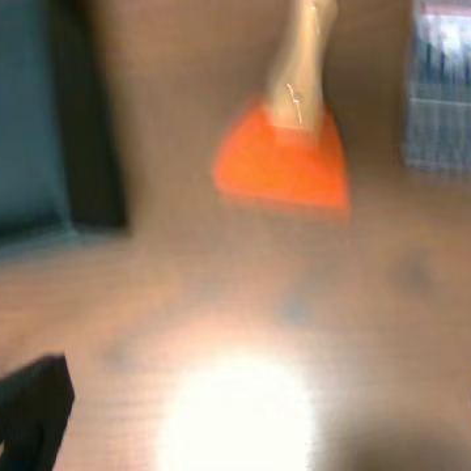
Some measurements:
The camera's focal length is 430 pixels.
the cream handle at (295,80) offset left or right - 18 millimetres right
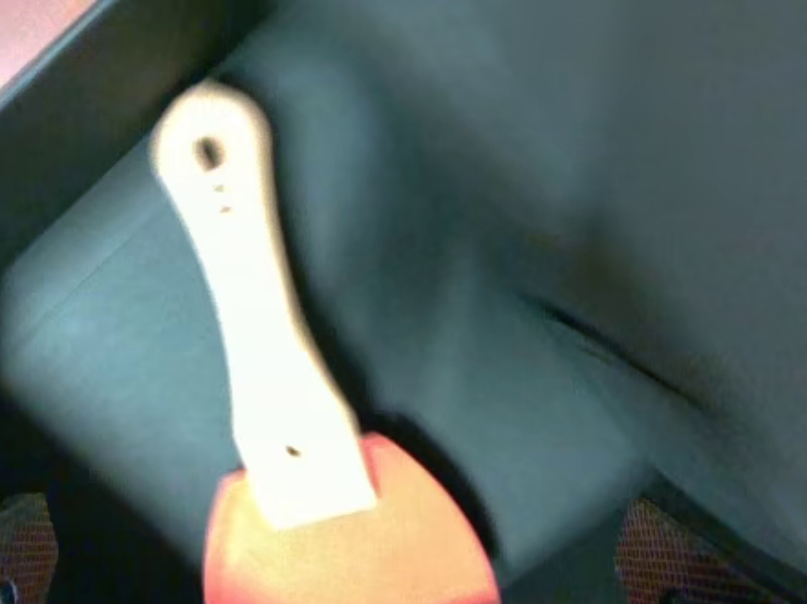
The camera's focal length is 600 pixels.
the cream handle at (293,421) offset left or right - 12 millimetres left
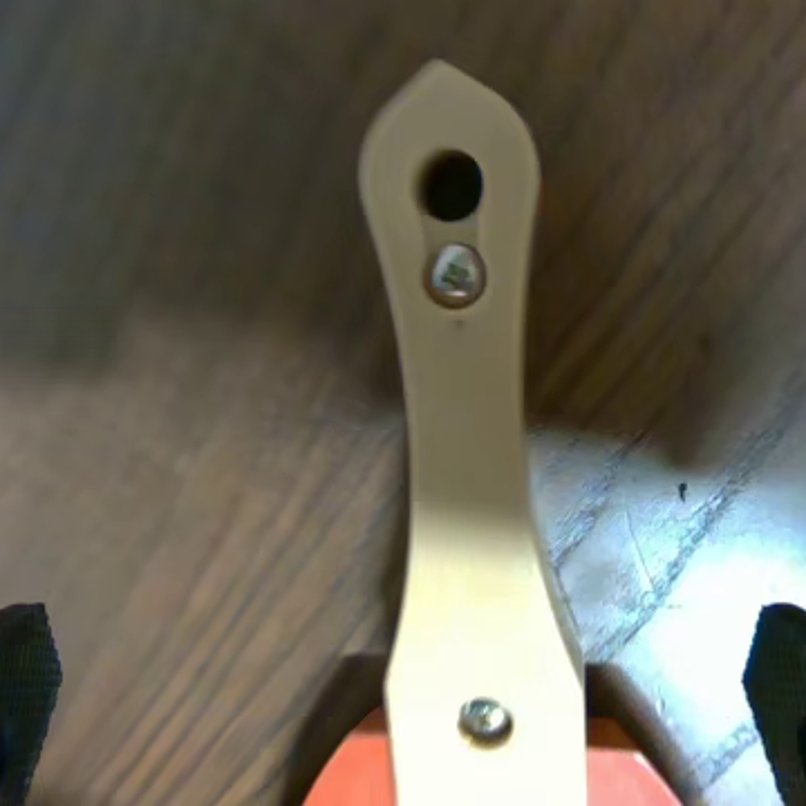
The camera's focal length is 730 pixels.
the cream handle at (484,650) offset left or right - 15 millimetres right
